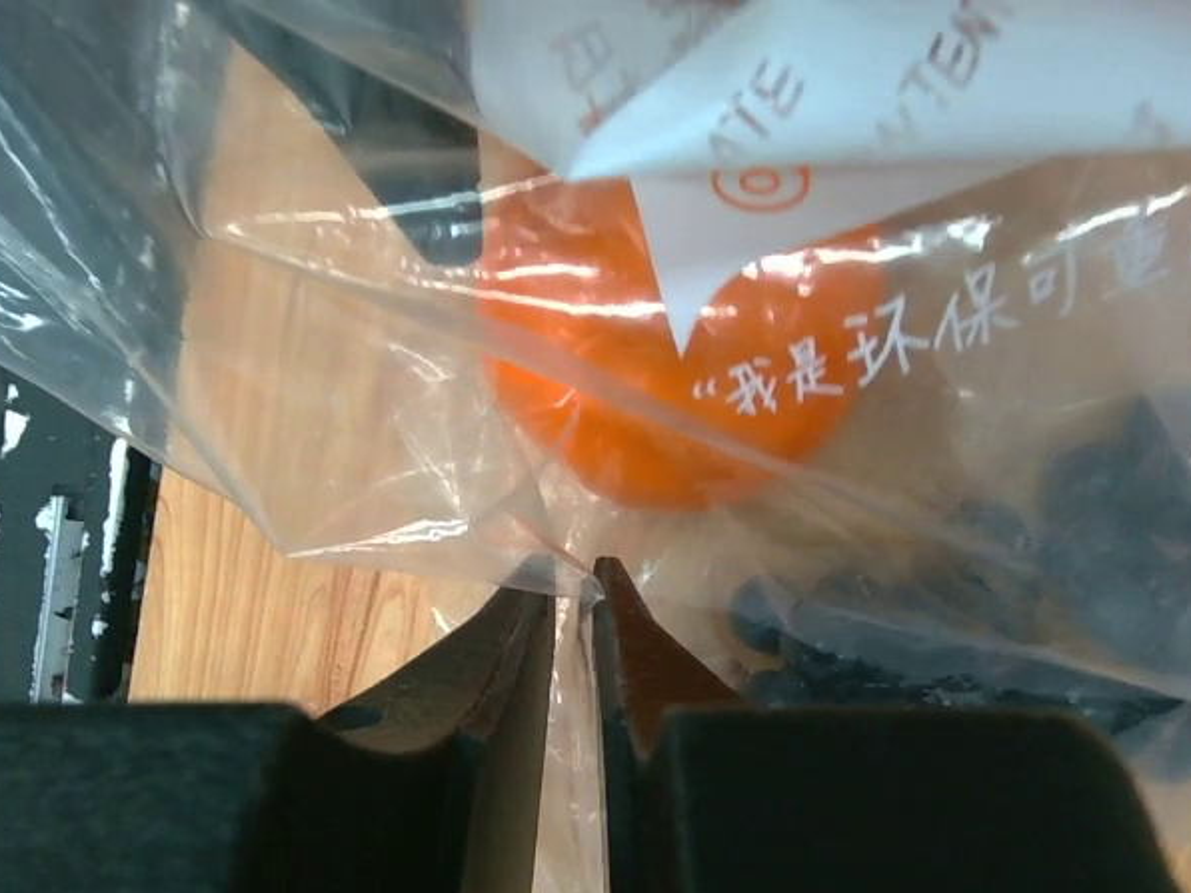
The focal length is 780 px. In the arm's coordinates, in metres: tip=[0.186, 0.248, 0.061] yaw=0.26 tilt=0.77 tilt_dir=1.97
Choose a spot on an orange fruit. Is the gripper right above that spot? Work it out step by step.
Orange fruit: at (612, 400)
Where the gripper would land: (604, 533)
Error right in the picture: about 0.003 m
Error up in the picture: about 0.032 m
Picture right, in the arm's axes = (cos(yaw), sin(yaw)) = (cos(0.26), sin(0.26)) = (0.966, 0.257)
Picture up, in the arm's axes = (-sin(yaw), cos(yaw)) = (-0.257, 0.966)
Move = error right * picture right + error up * picture up = 0.003 * (0.966, 0.257) + 0.032 * (-0.257, 0.966) = (-0.005, 0.032) m
Target = tip + move = (0.186, 0.248) + (-0.005, 0.032) = (0.181, 0.280) m
Distance to move = sqrt((-0.005)^2 + 0.032^2) = 0.032 m
Lined up (within 0.02 m)? 0.032 >= 0.02, so no
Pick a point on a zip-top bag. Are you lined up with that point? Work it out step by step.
Zip-top bag: at (332, 380)
Where the gripper would land: (604, 533)
Error right in the picture: about -0.073 m
Error up in the picture: about 0.038 m
Picture right, in the arm's axes = (cos(yaw), sin(yaw)) = (cos(0.26), sin(0.26)) = (0.966, 0.257)
Picture up, in the arm's axes = (-sin(yaw), cos(yaw)) = (-0.257, 0.966)
Move = error right * picture right + error up * picture up = -0.073 * (0.966, 0.257) + 0.038 * (-0.257, 0.966) = (-0.080, 0.018) m
Target = tip + move = (0.186, 0.248) + (-0.080, 0.018) = (0.106, 0.266) m
Distance to move = sqrt((-0.080)^2 + 0.018^2) = 0.082 m
Lined up (within 0.02 m)? 0.082 >= 0.02, so no
